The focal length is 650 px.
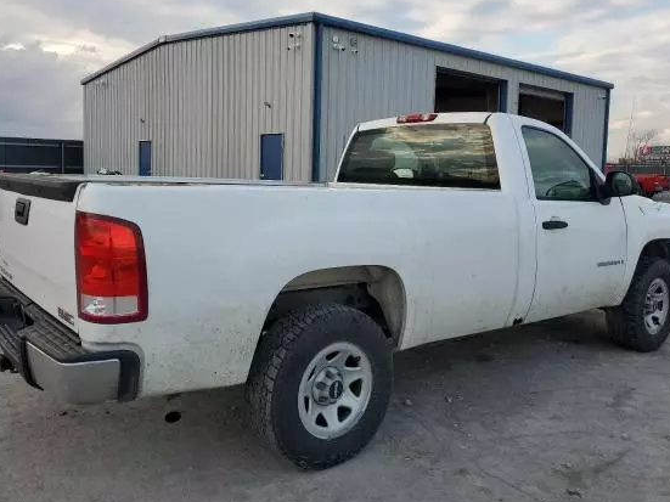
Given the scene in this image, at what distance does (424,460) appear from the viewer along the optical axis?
3.56 metres

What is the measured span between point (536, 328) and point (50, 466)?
4651mm

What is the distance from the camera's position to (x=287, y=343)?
313 centimetres

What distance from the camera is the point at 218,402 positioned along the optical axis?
425 cm

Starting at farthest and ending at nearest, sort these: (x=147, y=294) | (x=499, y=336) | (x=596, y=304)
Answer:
(x=499, y=336), (x=596, y=304), (x=147, y=294)

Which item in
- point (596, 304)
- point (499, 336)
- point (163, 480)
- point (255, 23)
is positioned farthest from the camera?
point (255, 23)

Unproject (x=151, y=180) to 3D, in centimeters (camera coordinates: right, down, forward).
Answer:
(-113, -44, 399)

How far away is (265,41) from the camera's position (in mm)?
14505

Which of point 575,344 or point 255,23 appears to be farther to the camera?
point 255,23

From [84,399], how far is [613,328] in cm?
450

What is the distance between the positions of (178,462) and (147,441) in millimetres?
322

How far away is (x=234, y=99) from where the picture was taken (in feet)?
52.2

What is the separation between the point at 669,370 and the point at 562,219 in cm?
172

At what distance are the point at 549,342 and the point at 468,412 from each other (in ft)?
6.77

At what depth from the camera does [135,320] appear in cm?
269

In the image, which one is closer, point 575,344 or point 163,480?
point 163,480

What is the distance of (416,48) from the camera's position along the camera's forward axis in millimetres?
15659

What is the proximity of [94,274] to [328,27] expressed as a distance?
11.9 meters

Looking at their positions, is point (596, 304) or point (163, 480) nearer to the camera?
point (163, 480)

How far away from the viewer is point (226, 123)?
53.3ft

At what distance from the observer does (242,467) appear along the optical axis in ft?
11.2

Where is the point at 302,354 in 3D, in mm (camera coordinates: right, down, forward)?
(-159, 498, 3152)

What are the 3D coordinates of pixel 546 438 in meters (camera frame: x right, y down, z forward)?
(1.24, 1.10, 3.88)
